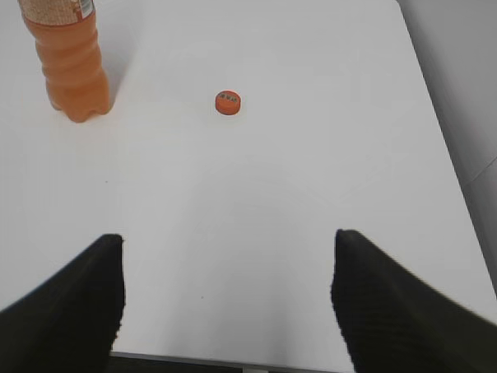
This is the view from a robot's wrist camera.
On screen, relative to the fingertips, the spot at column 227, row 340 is lower.
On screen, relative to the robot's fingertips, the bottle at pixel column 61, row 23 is higher.
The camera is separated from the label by 307 mm.
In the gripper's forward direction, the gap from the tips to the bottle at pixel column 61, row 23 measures 244 mm.
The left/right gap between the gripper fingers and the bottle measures 128 mm left.
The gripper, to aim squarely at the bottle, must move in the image up.
